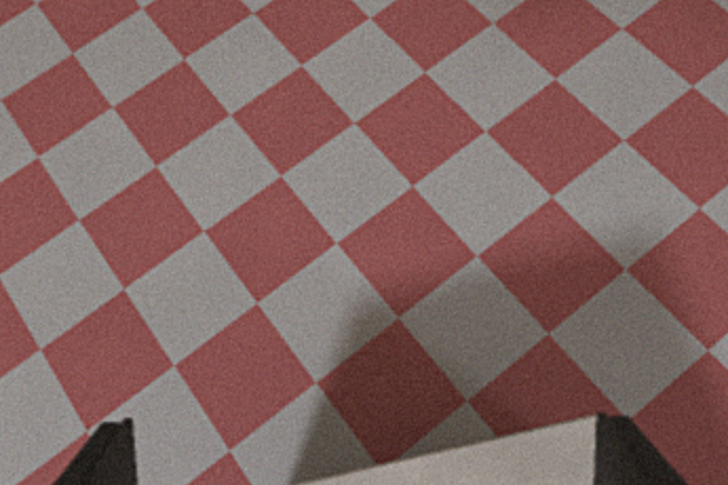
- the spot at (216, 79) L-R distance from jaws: 0.070 m left
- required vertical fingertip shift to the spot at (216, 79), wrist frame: 0.036 m up
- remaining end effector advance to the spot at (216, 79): 0.288 m
